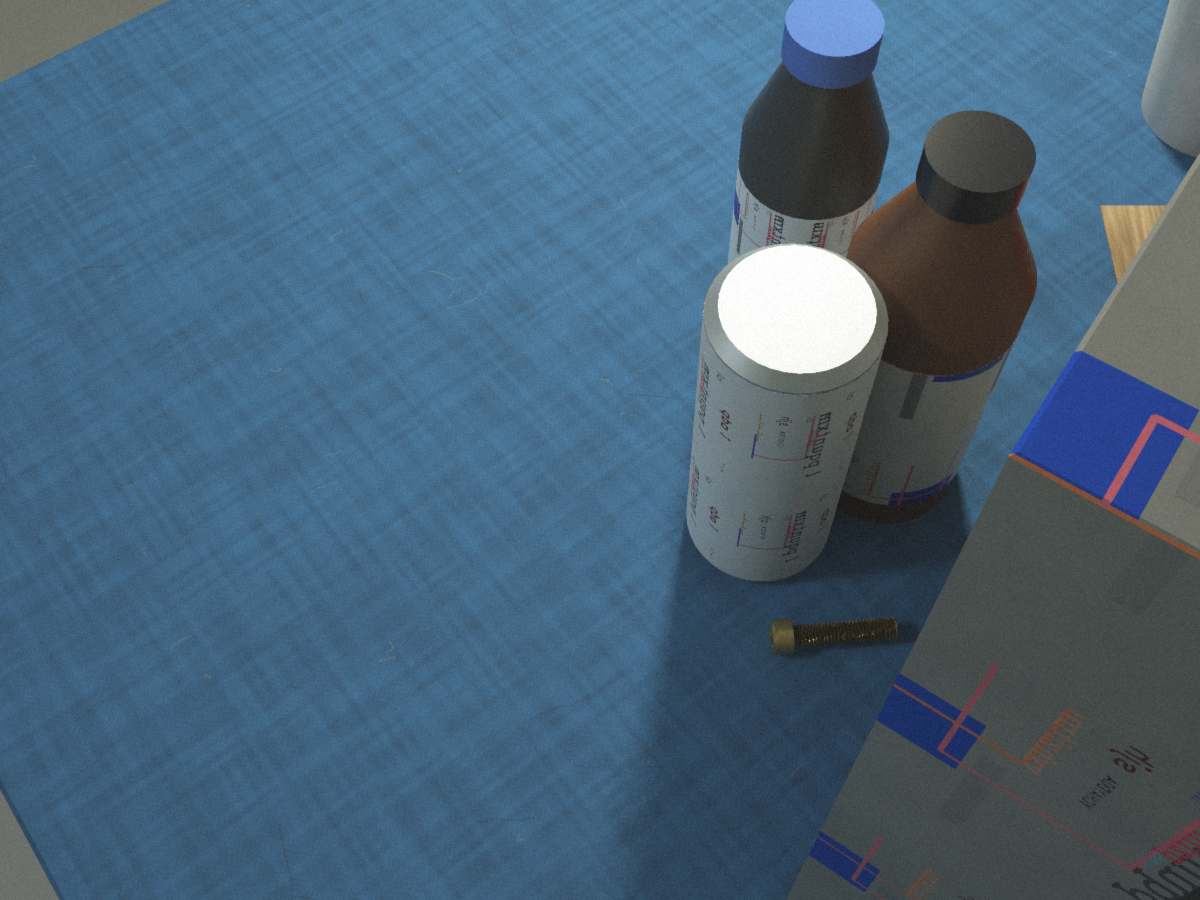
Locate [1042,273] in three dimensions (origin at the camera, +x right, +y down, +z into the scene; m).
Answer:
(0.184, -0.073, 0.546)

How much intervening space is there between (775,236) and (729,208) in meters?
0.116

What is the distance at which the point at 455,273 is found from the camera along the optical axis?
1.810 ft

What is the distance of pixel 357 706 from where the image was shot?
1.500ft

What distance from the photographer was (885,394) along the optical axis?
1.374 feet

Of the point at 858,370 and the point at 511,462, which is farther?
the point at 511,462

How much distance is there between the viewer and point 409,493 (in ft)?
1.638

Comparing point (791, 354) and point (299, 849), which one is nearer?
point (791, 354)

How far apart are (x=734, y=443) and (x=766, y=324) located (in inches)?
1.72

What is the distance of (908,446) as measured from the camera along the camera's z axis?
44.0 cm

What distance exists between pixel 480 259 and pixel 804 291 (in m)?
0.212

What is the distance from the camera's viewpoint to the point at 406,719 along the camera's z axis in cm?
45.5

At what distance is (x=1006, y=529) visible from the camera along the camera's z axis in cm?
18.0

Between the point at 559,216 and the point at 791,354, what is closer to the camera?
the point at 791,354

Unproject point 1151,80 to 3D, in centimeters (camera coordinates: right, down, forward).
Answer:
(24.1, -16.2, 57.5)

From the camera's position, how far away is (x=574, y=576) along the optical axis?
0.481m

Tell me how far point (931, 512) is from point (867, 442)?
0.203 ft
